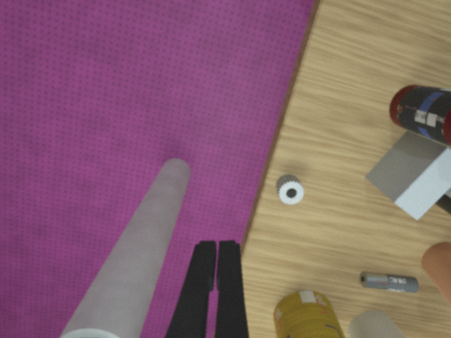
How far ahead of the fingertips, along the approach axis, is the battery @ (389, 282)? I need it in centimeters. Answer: 14.0 cm in the pointing direction.
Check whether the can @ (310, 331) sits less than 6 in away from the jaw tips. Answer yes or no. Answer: No
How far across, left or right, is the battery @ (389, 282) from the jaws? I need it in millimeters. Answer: About 177 mm to the right, I think.
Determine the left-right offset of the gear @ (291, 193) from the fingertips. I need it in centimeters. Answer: Estimate: 5.8 cm to the right.
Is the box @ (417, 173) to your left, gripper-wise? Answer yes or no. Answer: No
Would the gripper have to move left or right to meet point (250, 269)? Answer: For point (250, 269), it's right.
